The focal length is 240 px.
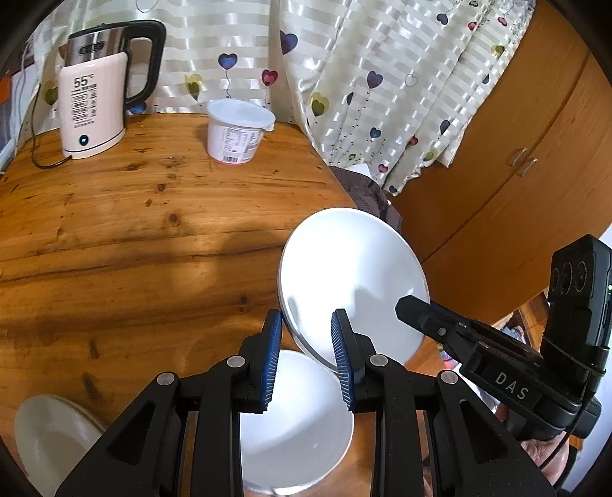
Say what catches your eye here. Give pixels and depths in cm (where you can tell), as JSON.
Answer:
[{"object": "lidded white tub", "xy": [239, 132], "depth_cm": 31.7}, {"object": "cream kettle", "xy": [95, 103]}, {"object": "white bowl", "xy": [295, 424], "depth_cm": 17.6}, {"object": "bench", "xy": [134, 237], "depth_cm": 22.7}]

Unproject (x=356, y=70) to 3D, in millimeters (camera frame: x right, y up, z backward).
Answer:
(137, 485, -462)

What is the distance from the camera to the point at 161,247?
0.238 m

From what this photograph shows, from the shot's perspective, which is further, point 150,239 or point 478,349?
point 150,239

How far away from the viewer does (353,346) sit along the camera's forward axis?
0.088 metres

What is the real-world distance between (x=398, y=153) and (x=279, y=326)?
3.038 feet

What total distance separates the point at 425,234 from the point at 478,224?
25.9cm

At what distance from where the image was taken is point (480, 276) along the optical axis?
0.737 m

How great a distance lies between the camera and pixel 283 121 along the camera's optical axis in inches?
23.14

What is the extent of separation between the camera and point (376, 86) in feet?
2.020

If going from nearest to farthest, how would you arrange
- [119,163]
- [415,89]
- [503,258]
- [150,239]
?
[150,239]
[119,163]
[415,89]
[503,258]

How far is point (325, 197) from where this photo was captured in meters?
0.420

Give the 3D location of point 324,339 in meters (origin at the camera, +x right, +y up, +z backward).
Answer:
(0.013, -0.052, -0.140)

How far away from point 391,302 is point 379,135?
0.844 m

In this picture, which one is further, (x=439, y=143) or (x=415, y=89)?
(x=439, y=143)

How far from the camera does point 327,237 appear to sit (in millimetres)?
159

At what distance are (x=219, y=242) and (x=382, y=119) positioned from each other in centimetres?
78.1

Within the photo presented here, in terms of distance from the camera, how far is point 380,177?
3.024ft
